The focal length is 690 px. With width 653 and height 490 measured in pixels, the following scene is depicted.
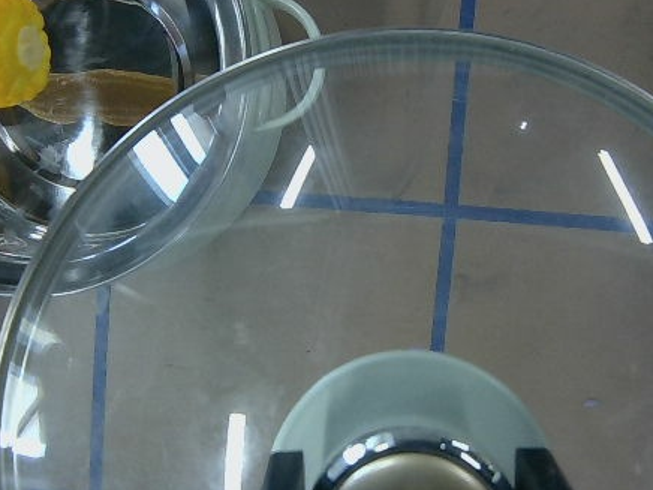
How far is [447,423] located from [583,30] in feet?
1.276

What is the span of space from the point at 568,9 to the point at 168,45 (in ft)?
0.869

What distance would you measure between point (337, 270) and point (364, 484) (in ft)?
1.002

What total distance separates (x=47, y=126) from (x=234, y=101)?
0.930 feet

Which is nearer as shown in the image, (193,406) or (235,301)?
(235,301)

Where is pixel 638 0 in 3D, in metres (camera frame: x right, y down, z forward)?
(0.211, -0.165, 0.453)

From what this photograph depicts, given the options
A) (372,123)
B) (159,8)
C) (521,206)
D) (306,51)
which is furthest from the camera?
(521,206)

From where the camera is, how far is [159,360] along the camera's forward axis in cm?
44.6

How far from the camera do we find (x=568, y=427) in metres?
0.483

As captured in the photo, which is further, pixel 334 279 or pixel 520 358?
pixel 520 358

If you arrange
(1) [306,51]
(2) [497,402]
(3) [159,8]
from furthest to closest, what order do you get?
(3) [159,8], (1) [306,51], (2) [497,402]

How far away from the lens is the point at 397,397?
0.509 ft

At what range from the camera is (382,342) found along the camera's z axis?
0.457m

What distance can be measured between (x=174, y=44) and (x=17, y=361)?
265mm

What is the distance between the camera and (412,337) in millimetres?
476

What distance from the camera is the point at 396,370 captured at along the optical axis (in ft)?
0.527

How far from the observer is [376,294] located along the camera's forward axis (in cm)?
45.0

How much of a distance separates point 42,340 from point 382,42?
13.5 centimetres

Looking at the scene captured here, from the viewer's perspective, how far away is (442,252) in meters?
0.476

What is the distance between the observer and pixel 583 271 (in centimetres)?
46.5

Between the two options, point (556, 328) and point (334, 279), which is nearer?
point (334, 279)

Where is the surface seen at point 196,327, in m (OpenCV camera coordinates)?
(-0.081, 0.051, 0.439)

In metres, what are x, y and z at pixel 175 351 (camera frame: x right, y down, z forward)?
(-0.095, 0.067, 0.446)
